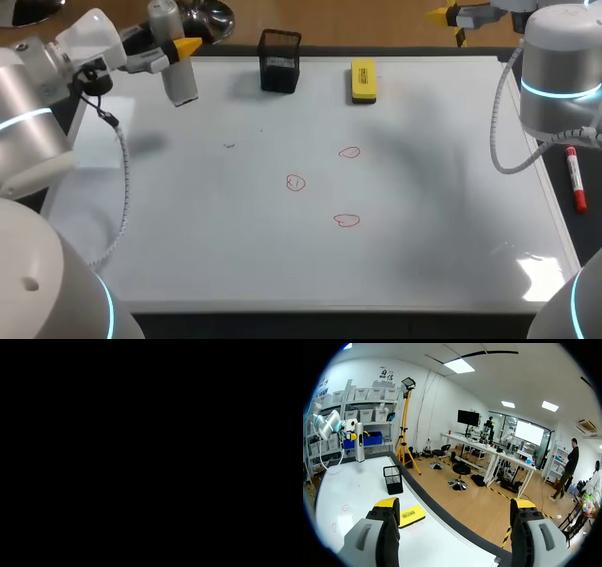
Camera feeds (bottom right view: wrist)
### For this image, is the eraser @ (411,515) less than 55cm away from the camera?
Yes

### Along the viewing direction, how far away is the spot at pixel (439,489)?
159.1cm

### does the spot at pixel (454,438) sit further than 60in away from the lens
Yes

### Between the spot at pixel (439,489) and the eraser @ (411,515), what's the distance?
139.2cm

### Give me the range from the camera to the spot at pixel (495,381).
212.4cm

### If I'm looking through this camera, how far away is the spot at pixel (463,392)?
334.2cm

